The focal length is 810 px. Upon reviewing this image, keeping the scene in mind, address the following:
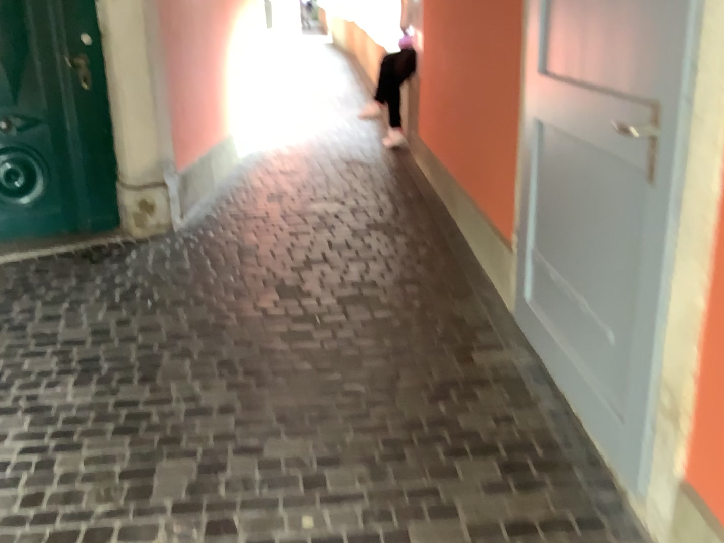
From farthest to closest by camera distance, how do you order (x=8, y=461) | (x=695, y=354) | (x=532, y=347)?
1. (x=532, y=347)
2. (x=8, y=461)
3. (x=695, y=354)

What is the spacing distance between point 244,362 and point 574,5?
5.76 feet

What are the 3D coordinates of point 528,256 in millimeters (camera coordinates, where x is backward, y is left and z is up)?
(-3281, -670, 60)

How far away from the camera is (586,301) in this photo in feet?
8.53

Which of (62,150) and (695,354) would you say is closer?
(695,354)

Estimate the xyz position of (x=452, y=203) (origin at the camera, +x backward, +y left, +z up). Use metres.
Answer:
(-4.86, -0.54, 0.41)

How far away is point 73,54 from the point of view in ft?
14.5

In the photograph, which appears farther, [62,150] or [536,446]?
[62,150]

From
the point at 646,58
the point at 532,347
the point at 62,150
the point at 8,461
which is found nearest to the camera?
the point at 646,58

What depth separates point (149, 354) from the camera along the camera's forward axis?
327cm

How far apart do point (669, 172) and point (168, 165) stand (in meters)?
3.32

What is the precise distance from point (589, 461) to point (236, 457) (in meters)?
1.10

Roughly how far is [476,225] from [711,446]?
2555 mm

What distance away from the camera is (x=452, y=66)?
15.6 ft

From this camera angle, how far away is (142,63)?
173 inches

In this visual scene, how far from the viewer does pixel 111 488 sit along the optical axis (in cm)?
240

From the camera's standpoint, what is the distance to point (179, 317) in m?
3.64

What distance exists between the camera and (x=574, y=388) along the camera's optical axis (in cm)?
274

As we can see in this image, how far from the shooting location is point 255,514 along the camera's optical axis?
2.28m

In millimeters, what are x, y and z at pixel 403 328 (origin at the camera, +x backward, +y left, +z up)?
(-3485, -179, -245)

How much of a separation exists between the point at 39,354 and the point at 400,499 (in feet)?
5.67

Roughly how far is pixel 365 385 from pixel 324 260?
1393 mm
